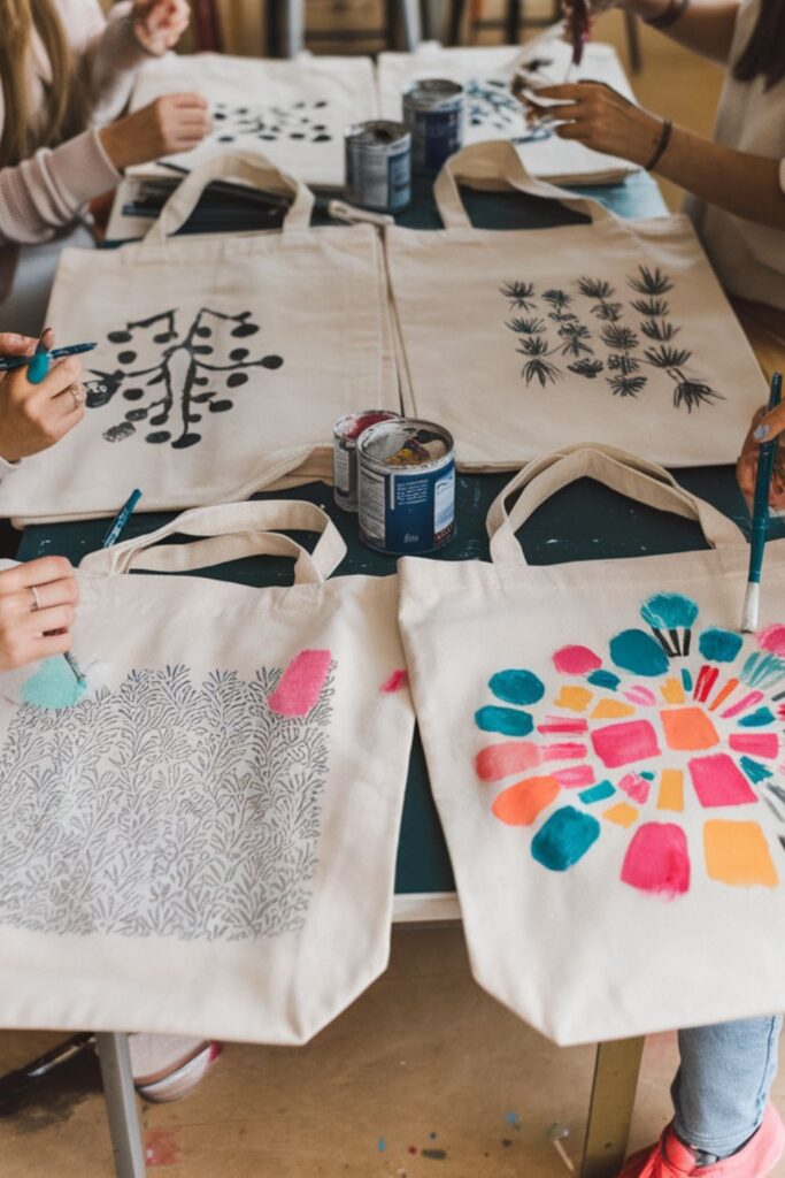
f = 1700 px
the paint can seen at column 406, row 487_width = 0.08 metres
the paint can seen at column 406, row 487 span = 0.11 metres
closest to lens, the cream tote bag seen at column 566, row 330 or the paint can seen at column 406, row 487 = The paint can
